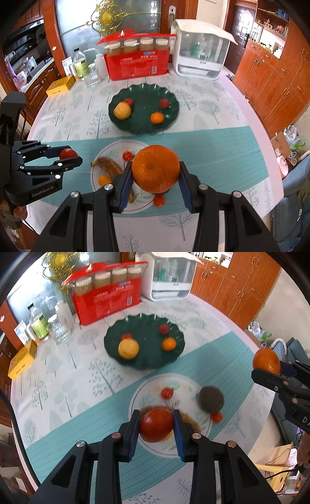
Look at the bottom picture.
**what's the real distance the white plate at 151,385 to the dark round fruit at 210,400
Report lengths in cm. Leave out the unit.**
14.4

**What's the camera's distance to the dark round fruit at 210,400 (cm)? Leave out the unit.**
23.0

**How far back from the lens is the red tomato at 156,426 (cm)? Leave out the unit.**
9.9

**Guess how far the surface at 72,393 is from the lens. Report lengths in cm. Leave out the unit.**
25.9

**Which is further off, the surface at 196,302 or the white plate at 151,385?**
surface at 196,302

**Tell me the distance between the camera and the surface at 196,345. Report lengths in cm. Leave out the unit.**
37.0

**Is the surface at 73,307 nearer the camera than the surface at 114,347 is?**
No

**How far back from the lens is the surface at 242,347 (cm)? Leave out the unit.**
40.9

